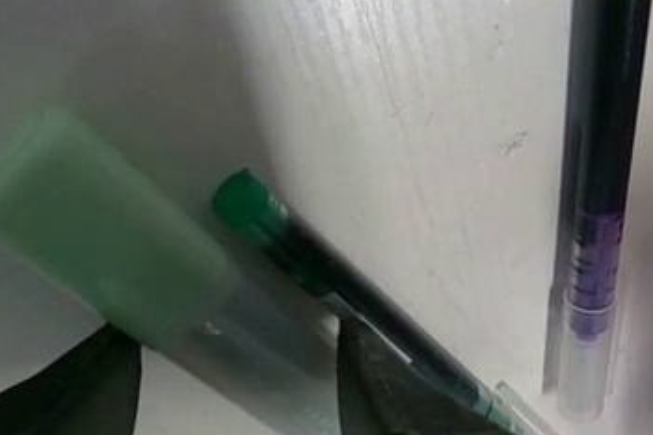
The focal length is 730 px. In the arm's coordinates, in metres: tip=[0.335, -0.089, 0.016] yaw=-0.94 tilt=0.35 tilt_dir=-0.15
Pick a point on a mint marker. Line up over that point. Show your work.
Mint marker: at (99, 237)
Going straight down, the gripper lands at: (235, 334)
Offset right in the picture: about -0.023 m
Offset up in the picture: about 0.031 m
Picture right, in the arm's axes = (cos(yaw), sin(yaw)) = (cos(-0.94), sin(-0.94)) = (0.590, -0.808)
Picture up, in the arm's axes = (-sin(yaw), cos(yaw)) = (0.808, 0.590)
Move = offset right * picture right + offset up * picture up = -0.023 * (0.590, -0.808) + 0.031 * (0.808, 0.590) = (0.011, 0.037) m
New position = tip + move = (0.335, -0.089) + (0.011, 0.037) = (0.346, -0.052) m
Length of the move = sqrt(0.011^2 + 0.037^2) = 0.039 m
Lined up to begin with (within 0.02 m)? 0.039 >= 0.02, so no
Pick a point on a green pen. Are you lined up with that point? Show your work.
Green pen: at (332, 287)
Going straight down, the gripper lands at: (235, 334)
Offset right in the picture: about 0.020 m
Offset up in the picture: about 0.007 m
Picture right, in the arm's axes = (cos(yaw), sin(yaw)) = (cos(-0.94), sin(-0.94)) = (0.590, -0.808)
Picture up, in the arm's axes = (-sin(yaw), cos(yaw)) = (0.808, 0.590)
Move = offset right * picture right + offset up * picture up = 0.020 * (0.590, -0.808) + 0.007 * (0.808, 0.590) = (0.017, -0.012) m
New position = tip + move = (0.335, -0.089) + (0.017, -0.012) = (0.352, -0.101) m
Length of the move = sqrt(0.017^2 + (-0.012)^2) = 0.021 m
Lined up (within 0.02 m)? 0.021 >= 0.02, so no
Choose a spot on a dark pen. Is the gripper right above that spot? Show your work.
Dark pen: at (601, 116)
Going straight down, the gripper lands at: (235, 334)
Offset right in the picture: about 0.068 m
Offset up in the picture: about 0.043 m
Picture right, in the arm's axes = (cos(yaw), sin(yaw)) = (cos(-0.94), sin(-0.94)) = (0.590, -0.808)
Picture up, in the arm's axes = (-sin(yaw), cos(yaw)) = (0.808, 0.590)
Move = offset right * picture right + offset up * picture up = 0.068 * (0.590, -0.808) + 0.043 * (0.808, 0.590) = (0.075, -0.030) m
New position = tip + move = (0.335, -0.089) + (0.075, -0.030) = (0.410, -0.119) m
Length of the move = sqrt(0.075^2 + (-0.030)^2) = 0.081 m
Lined up (within 0.02 m)? 0.081 >= 0.02, so no
